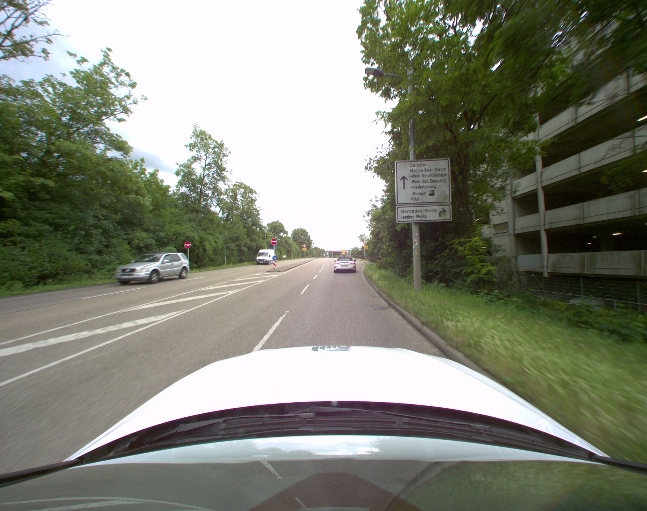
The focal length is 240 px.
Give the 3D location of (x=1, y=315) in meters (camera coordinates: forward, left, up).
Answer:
(6.32, 8.52, -1.57)

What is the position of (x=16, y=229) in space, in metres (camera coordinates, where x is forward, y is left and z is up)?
(11.20, 14.41, 1.13)

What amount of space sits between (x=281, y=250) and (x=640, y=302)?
68.8 metres

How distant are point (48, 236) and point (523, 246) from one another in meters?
30.0

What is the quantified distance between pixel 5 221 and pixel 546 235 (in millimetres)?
31324

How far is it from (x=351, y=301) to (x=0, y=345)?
740 cm

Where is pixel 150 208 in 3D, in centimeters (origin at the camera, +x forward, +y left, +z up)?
(2241, 1641, 420)

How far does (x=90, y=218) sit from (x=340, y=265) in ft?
51.7

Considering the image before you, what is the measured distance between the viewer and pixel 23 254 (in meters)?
11.0

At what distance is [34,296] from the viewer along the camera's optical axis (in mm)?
9130

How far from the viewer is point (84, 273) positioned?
13.7m

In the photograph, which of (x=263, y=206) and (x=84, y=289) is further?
(x=263, y=206)

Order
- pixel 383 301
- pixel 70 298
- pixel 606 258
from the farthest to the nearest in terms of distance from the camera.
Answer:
pixel 606 258 → pixel 70 298 → pixel 383 301

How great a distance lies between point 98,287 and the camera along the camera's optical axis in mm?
11499

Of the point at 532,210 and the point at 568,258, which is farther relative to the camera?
the point at 532,210

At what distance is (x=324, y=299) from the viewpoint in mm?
8135

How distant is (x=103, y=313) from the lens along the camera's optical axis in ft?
21.1

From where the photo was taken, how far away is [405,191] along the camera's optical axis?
28.5 ft

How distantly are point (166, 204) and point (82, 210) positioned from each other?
12.2 m

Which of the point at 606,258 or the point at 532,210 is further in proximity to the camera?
the point at 532,210

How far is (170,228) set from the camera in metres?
21.3

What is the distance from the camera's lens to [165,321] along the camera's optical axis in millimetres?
5588

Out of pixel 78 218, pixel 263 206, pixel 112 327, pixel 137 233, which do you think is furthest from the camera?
pixel 263 206
